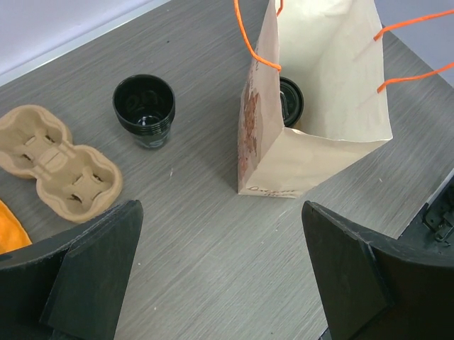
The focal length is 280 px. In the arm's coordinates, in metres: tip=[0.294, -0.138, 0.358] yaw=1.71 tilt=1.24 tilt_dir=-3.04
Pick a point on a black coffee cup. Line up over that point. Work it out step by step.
Black coffee cup: pixel (144, 98)
Going straight down, the gripper lands at: (196, 252)
Offset right in the picture ~ -0.099 m
Offset up in the picture ~ 0.239 m
Picture right, in the arm's axes = (cos(yaw), sin(yaw)) = (cos(1.71), sin(1.71)) = (-0.139, 0.990)
Picture up, in the arm's axes = (-sin(yaw), cos(yaw)) = (-0.990, -0.139)
Move = offset right * picture right + offset up * picture up = -0.099 * (-0.139, 0.990) + 0.239 * (-0.990, -0.139) = (-0.223, -0.131) m
Goal = tip + move = (0.294, -0.138) + (-0.223, -0.131) = (0.071, -0.269) m
Length of the move = sqrt((-0.223)**2 + (-0.131)**2) = 0.259 m
Lined up already (within 0.02 m)? 0.259 >= 0.02, so no
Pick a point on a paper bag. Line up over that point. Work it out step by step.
Paper bag: pixel (322, 44)
Going straight down, the gripper lands at: (196, 252)
Offset right in the picture ~ 0.174 m
Offset up in the picture ~ 0.299 m
Picture right, in the arm's axes = (cos(yaw), sin(yaw)) = (cos(1.71), sin(1.71)) = (-0.139, 0.990)
Picture up, in the arm's axes = (-sin(yaw), cos(yaw)) = (-0.990, -0.139)
Move = offset right * picture right + offset up * picture up = 0.174 * (-0.139, 0.990) + 0.299 * (-0.990, -0.139) = (-0.320, 0.131) m
Goal = tip + move = (0.294, -0.138) + (-0.320, 0.131) = (-0.026, -0.007) m
Length of the move = sqrt((-0.320)**2 + 0.131**2) = 0.346 m
Lined up already (within 0.02 m)? 0.346 >= 0.02, so no
